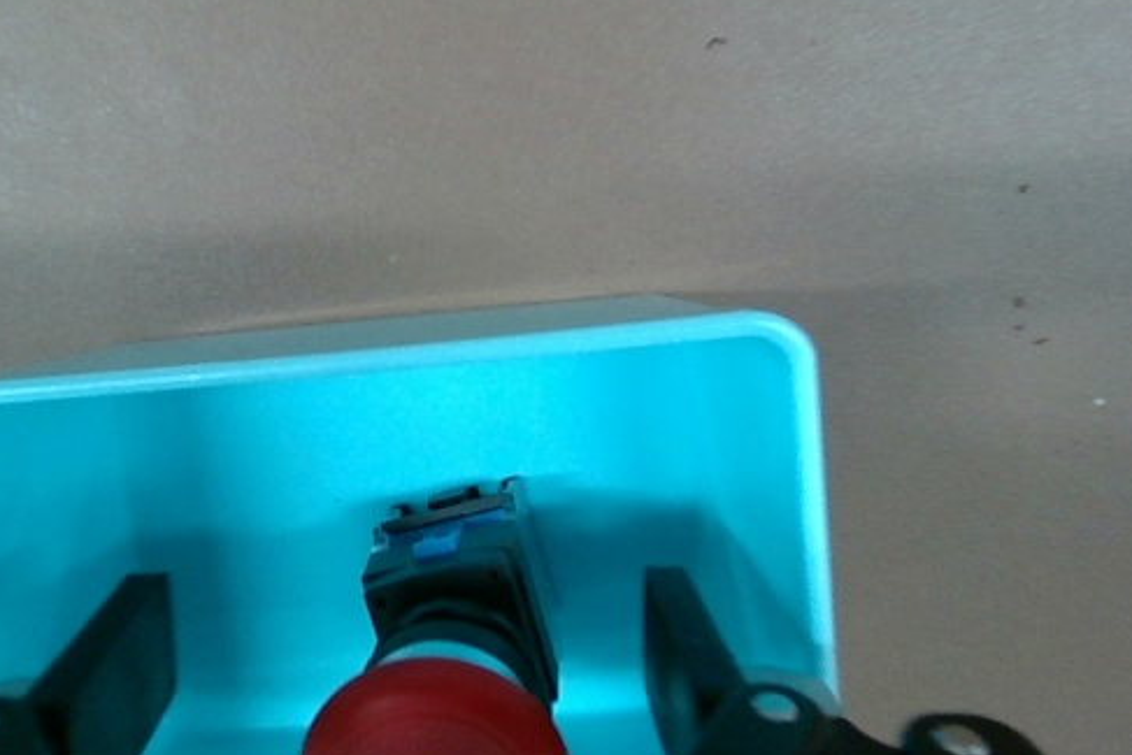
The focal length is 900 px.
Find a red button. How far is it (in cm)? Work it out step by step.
Position in the image: (421, 730)
Opposite edges: (310, 731), (556, 731)
Apparent span = 556 − 310 = 246 px
True span ≈ 3.4 cm
Depth = focal length × true span / apparent span = 900 × 3.4 / 246 = 12.4 cm
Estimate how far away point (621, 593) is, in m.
0.195
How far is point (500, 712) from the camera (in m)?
0.121
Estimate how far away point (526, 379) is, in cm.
19.2
